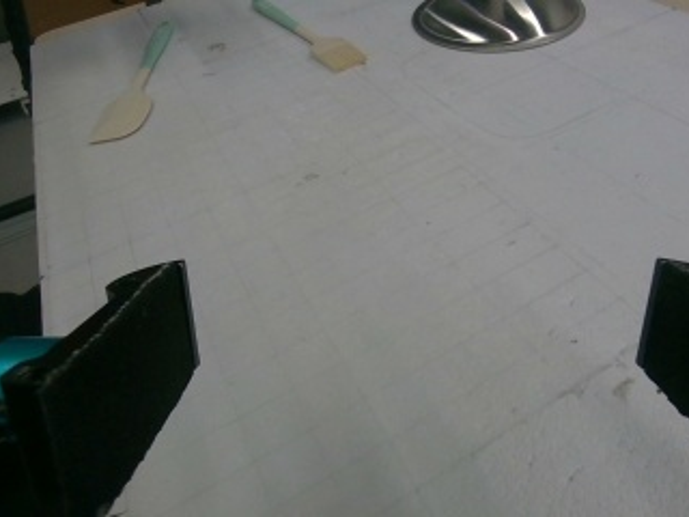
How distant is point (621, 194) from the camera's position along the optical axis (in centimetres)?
23.9

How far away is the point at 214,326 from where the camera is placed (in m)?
0.224

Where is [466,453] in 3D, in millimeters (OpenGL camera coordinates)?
(44, -70, -167)

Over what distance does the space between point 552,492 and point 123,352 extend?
0.478ft

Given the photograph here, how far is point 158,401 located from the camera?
82mm

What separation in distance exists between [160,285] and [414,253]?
0.164 meters

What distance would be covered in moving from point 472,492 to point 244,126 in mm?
280

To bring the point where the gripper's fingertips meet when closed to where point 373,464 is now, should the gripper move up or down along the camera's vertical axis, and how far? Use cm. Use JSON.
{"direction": "down", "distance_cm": 6.8}

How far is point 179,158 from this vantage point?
326mm

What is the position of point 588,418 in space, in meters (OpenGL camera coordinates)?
(0.090, -0.059, -0.167)

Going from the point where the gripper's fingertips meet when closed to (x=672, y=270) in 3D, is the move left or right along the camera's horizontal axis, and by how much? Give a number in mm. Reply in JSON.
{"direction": "right", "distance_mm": 42}

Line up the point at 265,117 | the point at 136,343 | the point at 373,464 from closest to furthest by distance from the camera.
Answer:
the point at 136,343, the point at 373,464, the point at 265,117

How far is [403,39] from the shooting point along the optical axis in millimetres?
399

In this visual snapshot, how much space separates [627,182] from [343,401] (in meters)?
0.191

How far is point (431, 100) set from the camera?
328 millimetres

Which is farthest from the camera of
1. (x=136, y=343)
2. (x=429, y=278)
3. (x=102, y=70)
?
(x=102, y=70)

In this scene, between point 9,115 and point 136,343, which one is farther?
point 9,115

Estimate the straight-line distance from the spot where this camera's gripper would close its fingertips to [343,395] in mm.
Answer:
93

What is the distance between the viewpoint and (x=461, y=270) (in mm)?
223

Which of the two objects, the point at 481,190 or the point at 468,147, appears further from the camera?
the point at 468,147

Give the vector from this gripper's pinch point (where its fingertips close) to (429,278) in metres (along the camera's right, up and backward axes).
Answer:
(0.027, -0.003, -0.110)

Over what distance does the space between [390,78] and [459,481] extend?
0.957 ft

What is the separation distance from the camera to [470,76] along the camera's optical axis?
13.45 inches

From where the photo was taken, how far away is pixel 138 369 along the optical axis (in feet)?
0.252

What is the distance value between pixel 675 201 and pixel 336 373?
0.191 m

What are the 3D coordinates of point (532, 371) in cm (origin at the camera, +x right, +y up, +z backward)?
(7.5, -4.5, -18.3)

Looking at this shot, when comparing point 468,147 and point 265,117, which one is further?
point 265,117
